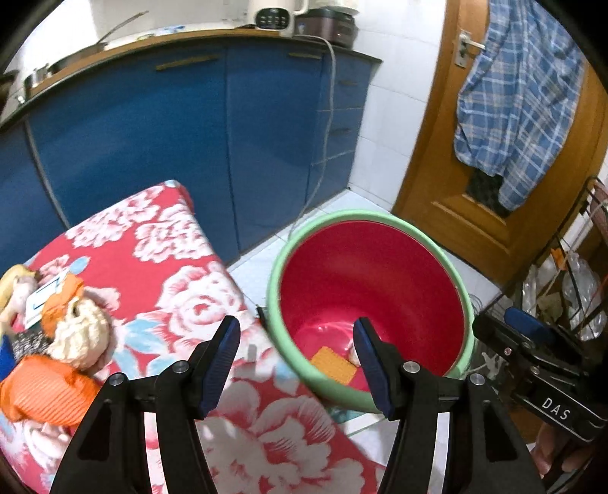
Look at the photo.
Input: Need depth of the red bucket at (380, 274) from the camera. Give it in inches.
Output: 14.5in
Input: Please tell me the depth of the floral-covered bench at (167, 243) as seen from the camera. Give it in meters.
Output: 0.235m
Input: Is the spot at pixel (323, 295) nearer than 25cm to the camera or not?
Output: no
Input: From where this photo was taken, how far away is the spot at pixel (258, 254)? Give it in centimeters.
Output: 95.6cm
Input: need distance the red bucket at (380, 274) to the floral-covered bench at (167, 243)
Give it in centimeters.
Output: 31.3cm
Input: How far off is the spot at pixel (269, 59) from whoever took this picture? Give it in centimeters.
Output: 46.4cm
